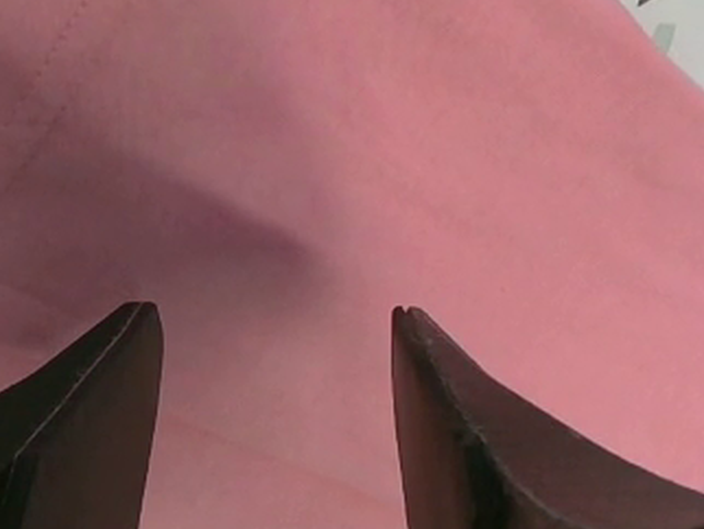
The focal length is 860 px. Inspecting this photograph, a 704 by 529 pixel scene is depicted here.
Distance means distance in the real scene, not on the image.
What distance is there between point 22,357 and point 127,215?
3.4cm

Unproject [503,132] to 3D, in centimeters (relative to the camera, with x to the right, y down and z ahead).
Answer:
(3.3, -2.9, 18.4)

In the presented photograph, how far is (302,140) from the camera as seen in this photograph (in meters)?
0.167

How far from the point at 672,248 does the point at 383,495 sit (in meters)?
0.094

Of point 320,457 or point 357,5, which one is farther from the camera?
point 320,457

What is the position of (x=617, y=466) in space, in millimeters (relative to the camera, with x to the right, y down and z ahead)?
(25, 19, 84)

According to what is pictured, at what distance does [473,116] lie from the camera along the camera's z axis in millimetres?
180

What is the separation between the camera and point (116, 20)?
0.140m

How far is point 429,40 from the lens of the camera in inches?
6.66

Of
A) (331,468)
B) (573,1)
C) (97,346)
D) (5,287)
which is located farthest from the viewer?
(331,468)

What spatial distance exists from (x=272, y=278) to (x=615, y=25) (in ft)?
0.305

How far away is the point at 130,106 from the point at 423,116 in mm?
60

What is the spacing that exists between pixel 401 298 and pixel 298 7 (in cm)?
6.8

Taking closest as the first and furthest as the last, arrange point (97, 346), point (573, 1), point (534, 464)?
point (534, 464) < point (97, 346) < point (573, 1)

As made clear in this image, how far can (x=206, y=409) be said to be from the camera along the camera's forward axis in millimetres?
181

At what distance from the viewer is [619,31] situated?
0.186 metres

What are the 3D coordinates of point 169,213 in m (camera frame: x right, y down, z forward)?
(-0.035, -0.010, 0.160)

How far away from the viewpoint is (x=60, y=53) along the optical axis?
0.138 metres

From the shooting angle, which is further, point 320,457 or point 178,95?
point 320,457

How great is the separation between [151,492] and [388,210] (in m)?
0.078

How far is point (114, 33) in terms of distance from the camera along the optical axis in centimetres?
14.1

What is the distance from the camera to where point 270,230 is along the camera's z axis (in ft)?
0.561

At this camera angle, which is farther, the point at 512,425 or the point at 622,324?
the point at 622,324
